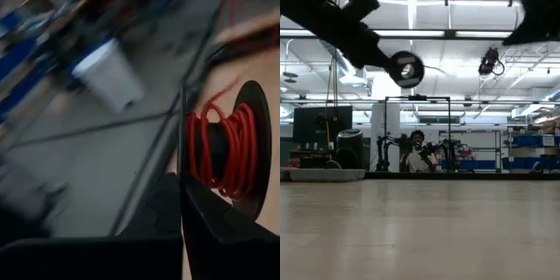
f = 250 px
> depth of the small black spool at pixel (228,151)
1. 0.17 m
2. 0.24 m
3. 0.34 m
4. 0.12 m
4
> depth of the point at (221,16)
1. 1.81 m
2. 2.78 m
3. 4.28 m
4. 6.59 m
2
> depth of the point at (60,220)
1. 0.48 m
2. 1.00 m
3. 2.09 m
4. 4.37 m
3
